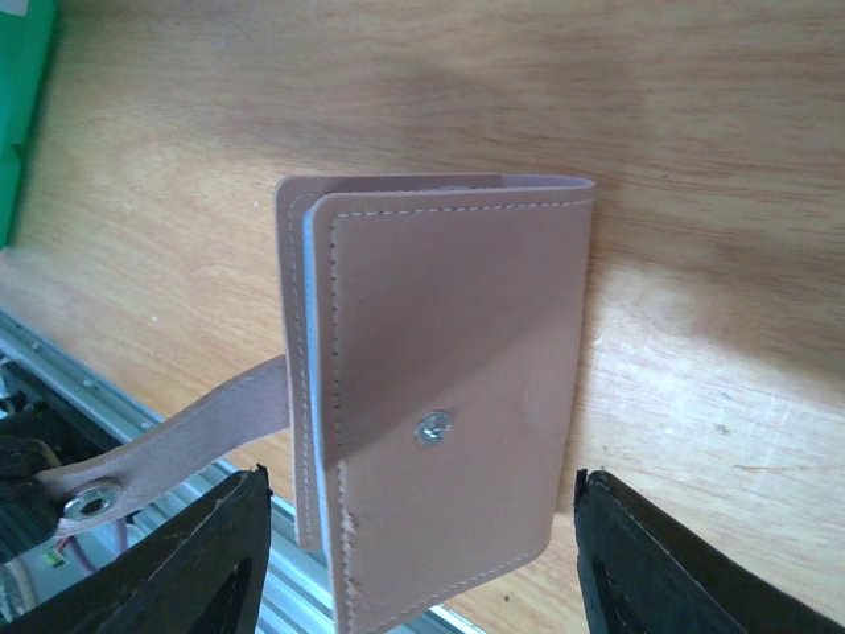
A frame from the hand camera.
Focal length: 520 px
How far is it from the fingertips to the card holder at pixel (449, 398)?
Around 27 millimeters, I'd say.
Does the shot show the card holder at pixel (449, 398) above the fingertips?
Yes.
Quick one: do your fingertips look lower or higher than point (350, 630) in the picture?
In the picture, the fingertips appear higher than point (350, 630).
